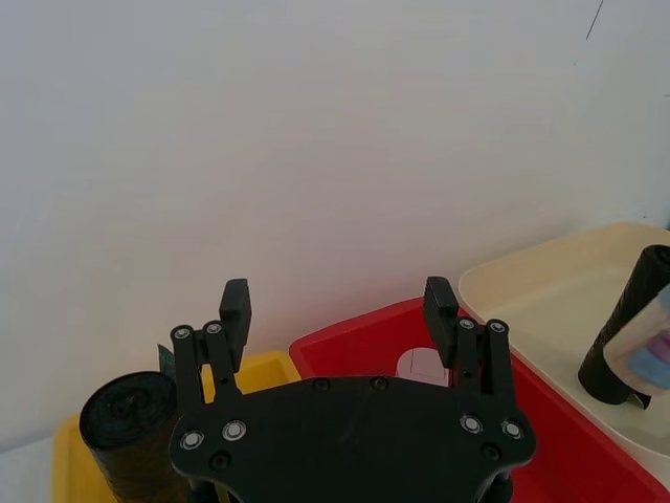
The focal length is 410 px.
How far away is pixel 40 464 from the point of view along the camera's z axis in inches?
13.80

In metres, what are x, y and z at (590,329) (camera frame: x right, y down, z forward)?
(0.310, 0.089, 0.497)

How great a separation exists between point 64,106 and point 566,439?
436 mm

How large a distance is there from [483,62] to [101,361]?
452 mm

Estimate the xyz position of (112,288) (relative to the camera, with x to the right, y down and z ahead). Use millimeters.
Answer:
(-186, 27, 342)

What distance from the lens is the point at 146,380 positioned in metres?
0.221

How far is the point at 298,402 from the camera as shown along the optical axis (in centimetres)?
10.8

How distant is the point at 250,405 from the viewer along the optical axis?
0.353 feet

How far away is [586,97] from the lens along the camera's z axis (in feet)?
1.592

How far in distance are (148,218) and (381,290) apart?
10.59 inches

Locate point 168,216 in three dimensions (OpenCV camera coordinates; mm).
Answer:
(-136, -32, 334)

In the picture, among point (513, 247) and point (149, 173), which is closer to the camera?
point (149, 173)

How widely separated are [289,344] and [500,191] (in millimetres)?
310

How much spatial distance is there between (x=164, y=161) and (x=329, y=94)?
143 mm

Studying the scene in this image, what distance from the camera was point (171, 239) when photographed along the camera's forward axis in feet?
1.129

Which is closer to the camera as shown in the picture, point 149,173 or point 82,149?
point 82,149

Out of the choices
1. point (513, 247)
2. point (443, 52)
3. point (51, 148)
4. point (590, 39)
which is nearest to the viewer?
point (51, 148)

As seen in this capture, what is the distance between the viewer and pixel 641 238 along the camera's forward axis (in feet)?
1.869

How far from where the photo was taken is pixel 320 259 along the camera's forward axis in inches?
16.74

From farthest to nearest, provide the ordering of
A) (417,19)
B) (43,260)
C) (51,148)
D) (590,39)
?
(590,39) > (417,19) > (43,260) > (51,148)

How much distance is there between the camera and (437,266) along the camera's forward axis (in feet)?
1.680

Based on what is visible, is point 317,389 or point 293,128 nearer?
point 317,389

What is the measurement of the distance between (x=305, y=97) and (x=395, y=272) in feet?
0.754
